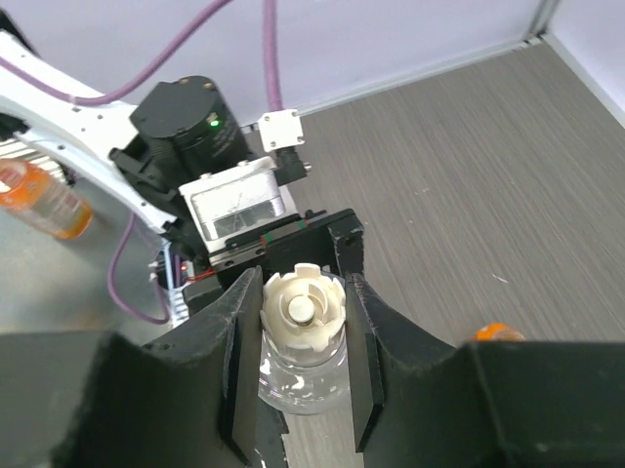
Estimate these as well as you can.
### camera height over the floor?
It's 57.5 cm up.

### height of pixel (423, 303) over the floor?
It's 0.0 cm up.

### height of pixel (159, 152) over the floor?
It's 39.1 cm up.

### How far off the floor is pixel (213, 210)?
It's 42.1 cm up.

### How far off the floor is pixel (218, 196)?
Its height is 42.4 cm.

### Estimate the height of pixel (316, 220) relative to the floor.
It's 36.0 cm up.

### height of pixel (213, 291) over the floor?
It's 37.3 cm up.

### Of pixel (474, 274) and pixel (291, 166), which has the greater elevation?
Pixel (291, 166) is higher.

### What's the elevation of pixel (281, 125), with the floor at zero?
It's 42.8 cm up.

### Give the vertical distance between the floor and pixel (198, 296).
Its height is 37.5 cm.

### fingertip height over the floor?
The tips are 43.4 cm up.

